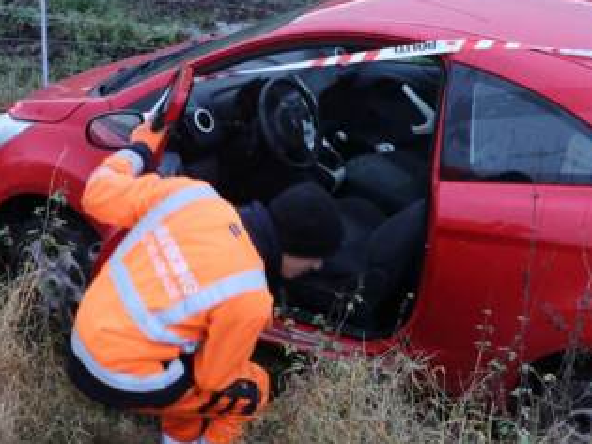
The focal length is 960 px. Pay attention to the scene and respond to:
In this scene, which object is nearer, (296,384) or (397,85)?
(296,384)

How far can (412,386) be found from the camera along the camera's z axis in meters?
3.47

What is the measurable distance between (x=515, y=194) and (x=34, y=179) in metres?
2.06

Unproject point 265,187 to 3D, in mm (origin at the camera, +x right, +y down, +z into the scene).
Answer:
(-123, -141, 3987)

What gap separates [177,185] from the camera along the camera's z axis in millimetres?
3147

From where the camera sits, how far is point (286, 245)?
2989 mm

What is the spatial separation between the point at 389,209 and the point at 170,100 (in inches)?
48.0

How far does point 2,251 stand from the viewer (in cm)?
442

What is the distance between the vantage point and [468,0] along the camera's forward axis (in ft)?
12.9

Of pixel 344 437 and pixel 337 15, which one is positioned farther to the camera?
pixel 337 15

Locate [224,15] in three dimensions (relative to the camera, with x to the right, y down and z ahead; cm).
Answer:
(-59, -169, 810)

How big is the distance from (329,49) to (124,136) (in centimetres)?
93

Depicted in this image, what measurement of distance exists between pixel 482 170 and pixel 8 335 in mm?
1868

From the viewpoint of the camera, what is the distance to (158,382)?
2.97 m

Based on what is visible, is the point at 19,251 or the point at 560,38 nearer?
the point at 560,38

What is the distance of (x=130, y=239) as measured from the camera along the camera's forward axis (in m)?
3.09

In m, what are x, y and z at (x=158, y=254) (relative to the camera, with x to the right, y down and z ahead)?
(-0.42, 0.10, 2.95)

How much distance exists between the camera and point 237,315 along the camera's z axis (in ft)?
9.40

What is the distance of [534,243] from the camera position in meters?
3.24

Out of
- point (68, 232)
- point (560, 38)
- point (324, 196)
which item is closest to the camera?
point (324, 196)

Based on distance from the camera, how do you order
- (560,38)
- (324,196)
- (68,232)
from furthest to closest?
1. (68,232)
2. (560,38)
3. (324,196)

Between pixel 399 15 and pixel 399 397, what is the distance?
58.9 inches

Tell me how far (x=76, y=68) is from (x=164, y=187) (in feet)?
13.3
